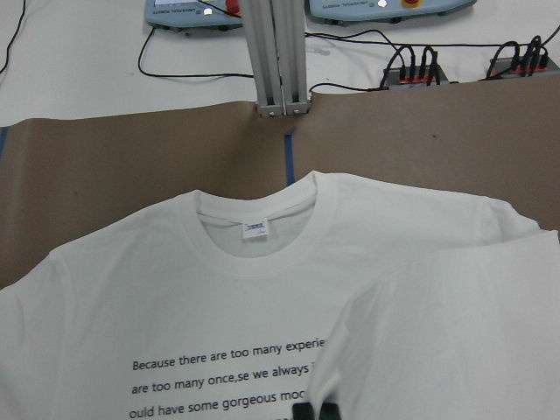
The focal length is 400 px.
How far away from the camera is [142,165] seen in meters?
0.528

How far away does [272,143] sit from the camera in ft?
1.720

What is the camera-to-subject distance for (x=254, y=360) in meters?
0.419

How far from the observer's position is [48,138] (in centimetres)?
55.7

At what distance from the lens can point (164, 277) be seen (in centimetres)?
46.4

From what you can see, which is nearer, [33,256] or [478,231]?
[478,231]

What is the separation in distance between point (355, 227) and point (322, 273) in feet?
0.221

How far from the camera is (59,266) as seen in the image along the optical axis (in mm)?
478

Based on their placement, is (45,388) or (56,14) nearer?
(45,388)

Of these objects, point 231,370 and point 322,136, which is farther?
point 322,136

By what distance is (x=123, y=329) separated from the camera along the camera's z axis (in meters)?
0.443

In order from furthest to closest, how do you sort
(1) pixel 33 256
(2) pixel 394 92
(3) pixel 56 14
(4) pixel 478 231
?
(3) pixel 56 14, (2) pixel 394 92, (1) pixel 33 256, (4) pixel 478 231

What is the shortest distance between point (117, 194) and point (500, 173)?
18.50 inches

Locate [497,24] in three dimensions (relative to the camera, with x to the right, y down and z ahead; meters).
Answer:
(0.378, -0.321, 0.704)

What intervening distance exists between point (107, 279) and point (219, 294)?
0.134 meters

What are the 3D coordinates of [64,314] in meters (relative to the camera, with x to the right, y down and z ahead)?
(-0.244, 0.119, 0.455)

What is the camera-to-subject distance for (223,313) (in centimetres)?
44.1

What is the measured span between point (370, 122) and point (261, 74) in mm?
157

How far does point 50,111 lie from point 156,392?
546 millimetres

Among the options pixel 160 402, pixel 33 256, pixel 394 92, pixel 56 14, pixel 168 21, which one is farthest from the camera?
pixel 56 14

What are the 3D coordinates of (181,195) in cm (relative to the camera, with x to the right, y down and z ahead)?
(-12.4, -1.6, 50.2)

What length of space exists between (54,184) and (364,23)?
57.6cm

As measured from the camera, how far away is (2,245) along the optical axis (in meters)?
0.498
